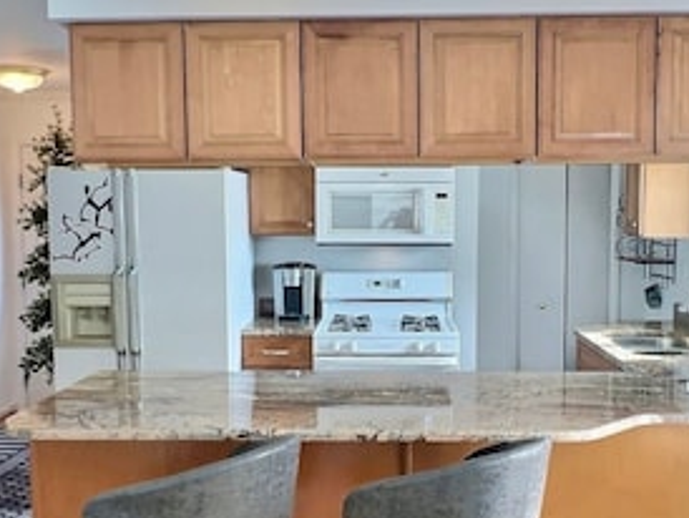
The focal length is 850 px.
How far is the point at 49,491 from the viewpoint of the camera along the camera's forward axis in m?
2.66

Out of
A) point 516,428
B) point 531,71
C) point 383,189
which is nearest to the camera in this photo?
point 516,428

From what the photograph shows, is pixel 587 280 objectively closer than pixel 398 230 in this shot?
No

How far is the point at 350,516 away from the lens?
205 centimetres

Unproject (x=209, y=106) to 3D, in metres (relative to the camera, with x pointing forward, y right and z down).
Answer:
(2.87, -0.44, -0.50)

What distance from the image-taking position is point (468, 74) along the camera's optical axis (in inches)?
111

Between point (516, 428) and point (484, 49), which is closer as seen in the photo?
point (516, 428)

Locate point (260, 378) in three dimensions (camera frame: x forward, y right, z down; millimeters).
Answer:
(3094, -302, 437)

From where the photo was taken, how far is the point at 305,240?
5203 mm

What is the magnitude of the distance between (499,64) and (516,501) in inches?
57.6

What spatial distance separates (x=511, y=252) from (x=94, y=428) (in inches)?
151

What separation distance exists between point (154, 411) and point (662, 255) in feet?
10.9

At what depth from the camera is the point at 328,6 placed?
2786 millimetres

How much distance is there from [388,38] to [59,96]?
13.7 feet

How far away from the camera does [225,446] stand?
2609mm

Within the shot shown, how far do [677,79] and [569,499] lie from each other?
4.57 ft

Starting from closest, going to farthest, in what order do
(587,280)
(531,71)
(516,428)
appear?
(516,428)
(531,71)
(587,280)

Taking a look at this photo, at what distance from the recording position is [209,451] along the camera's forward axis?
8.61ft

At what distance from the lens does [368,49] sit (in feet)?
9.32

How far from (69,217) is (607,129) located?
3007mm

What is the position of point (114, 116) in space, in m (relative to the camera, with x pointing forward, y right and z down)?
(2.89, -0.76, -0.47)

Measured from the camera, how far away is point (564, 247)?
18.8ft
